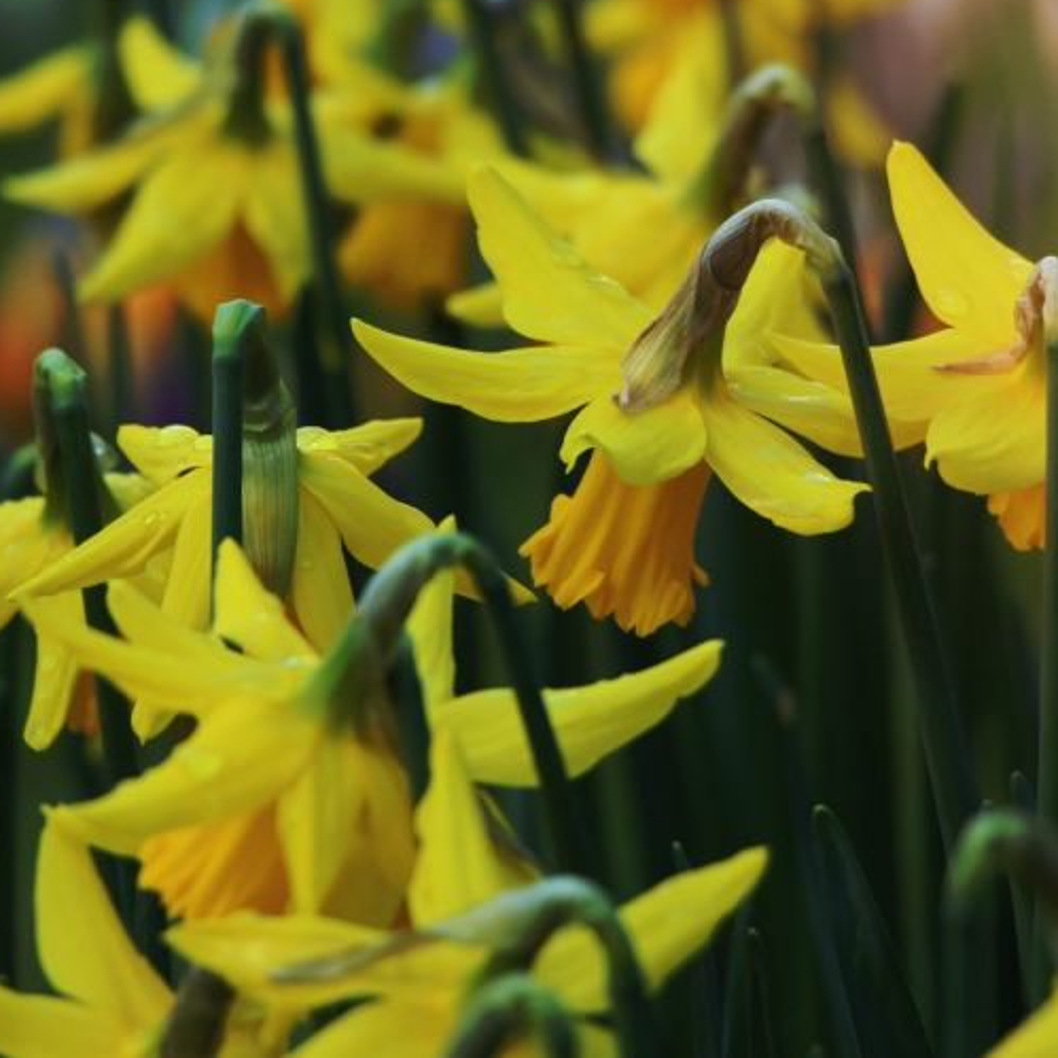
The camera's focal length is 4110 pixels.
<question>How far from the camera would you say the yellow petal at x=571, y=717 is?</question>
<answer>45.0 cm</answer>
<question>Estimate the camera's range to the daffodil petal at x=495, y=376.</question>
<answer>50.6 cm</answer>
